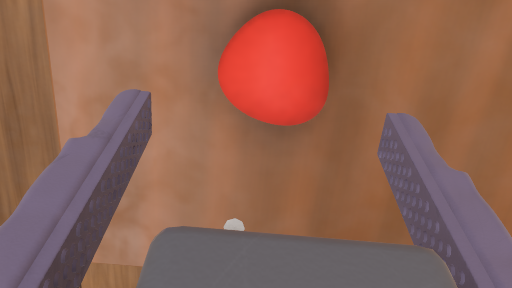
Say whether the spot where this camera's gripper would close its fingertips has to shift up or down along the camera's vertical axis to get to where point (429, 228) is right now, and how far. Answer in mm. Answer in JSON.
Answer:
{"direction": "down", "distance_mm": 28}

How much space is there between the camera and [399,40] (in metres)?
0.275

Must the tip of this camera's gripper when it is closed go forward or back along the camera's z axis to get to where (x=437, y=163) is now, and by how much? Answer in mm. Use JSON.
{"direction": "back", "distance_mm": 35}

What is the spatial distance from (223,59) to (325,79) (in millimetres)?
54

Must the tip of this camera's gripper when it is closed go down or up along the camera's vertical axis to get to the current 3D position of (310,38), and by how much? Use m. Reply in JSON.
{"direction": "up", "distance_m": 0.045}

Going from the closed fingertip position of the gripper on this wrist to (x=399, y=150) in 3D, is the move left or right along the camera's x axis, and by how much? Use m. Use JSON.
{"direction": "right", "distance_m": 0.040}

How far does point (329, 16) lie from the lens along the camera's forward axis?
269 mm

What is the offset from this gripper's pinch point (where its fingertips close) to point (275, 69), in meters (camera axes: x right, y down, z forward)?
(0.005, -0.028, 0.059)

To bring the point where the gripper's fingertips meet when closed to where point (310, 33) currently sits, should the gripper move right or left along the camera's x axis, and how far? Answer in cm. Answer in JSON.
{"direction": "right", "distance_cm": 2.3}

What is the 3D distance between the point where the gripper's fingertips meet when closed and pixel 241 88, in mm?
73

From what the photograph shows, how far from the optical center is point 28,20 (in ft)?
3.620

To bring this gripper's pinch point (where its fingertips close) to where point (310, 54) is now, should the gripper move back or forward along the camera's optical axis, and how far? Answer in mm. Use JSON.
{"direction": "forward", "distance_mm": 66}

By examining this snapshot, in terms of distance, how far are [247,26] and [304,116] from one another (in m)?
0.054

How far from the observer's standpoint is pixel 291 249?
4.8cm

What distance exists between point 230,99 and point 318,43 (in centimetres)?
5.3

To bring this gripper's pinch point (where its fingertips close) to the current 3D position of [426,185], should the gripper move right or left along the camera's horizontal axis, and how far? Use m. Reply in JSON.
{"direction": "right", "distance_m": 0.040}

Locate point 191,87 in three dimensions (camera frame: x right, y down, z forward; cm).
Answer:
(-3.9, -3.4, 29.2)

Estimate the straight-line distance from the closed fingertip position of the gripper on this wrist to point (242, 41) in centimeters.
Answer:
8.3

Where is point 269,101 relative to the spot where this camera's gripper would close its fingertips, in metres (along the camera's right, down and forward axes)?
(0.003, -0.013, 0.065)

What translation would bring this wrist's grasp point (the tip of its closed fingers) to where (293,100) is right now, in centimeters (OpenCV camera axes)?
(1.4, -1.4, 6.5)
